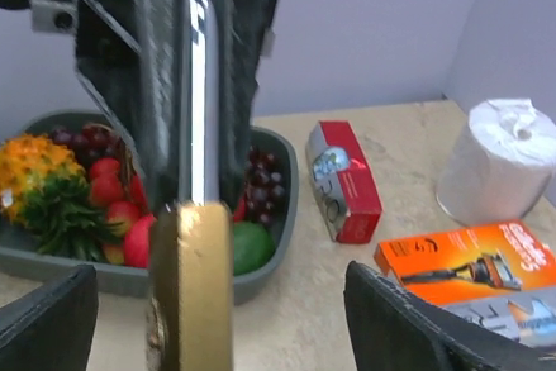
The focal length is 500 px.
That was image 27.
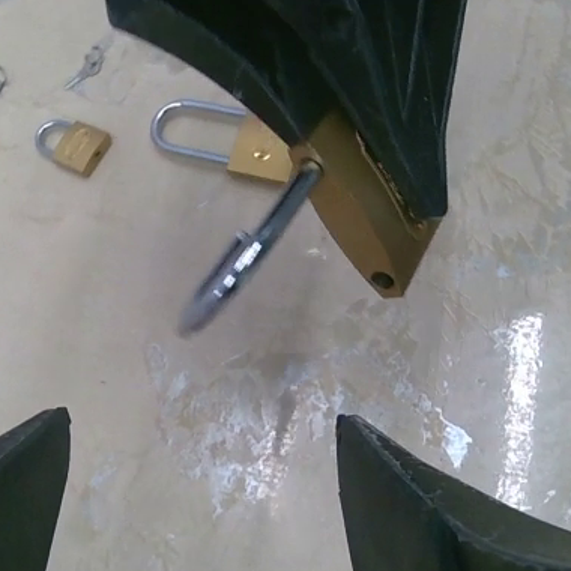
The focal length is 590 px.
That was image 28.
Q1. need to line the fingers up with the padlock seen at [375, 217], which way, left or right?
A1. Right.

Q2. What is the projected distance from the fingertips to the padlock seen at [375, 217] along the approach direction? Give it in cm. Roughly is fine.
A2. 8 centimeters.

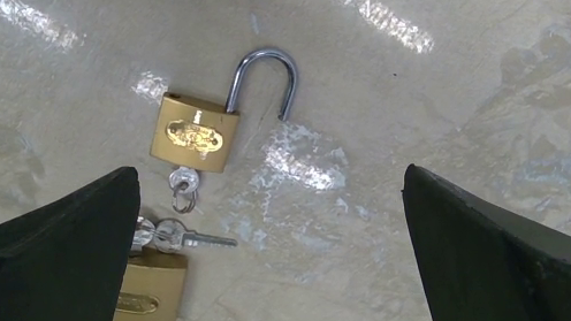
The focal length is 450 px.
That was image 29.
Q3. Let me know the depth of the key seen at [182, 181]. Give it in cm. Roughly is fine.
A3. 23 centimeters.

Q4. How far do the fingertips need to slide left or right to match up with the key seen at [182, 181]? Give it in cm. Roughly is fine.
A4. Left 5 centimeters.

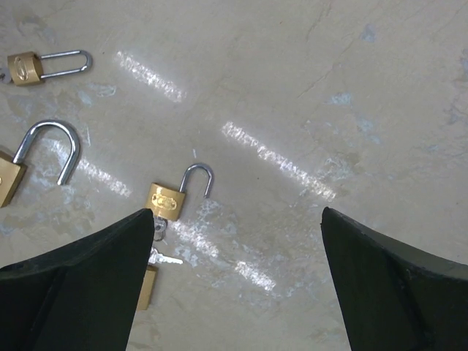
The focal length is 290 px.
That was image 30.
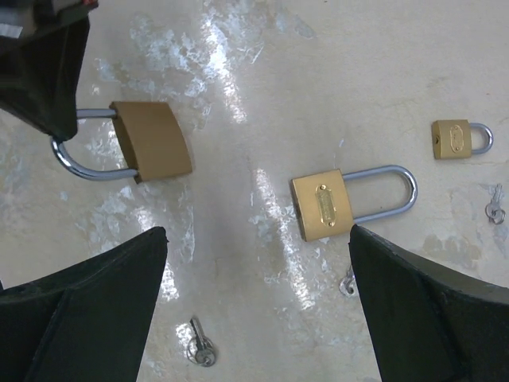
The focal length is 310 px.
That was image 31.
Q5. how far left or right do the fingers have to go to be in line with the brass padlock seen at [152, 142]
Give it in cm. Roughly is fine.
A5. Left 9 centimeters.

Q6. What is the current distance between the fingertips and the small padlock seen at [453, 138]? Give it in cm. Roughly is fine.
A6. 24 centimeters.

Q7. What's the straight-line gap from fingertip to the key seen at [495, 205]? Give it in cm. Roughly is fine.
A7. 27 centimeters.

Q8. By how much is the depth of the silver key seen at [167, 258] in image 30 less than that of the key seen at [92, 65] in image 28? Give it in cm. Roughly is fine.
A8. 16 centimeters.

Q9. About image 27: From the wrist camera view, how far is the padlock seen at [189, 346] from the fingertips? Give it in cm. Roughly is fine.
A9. 7 centimeters.

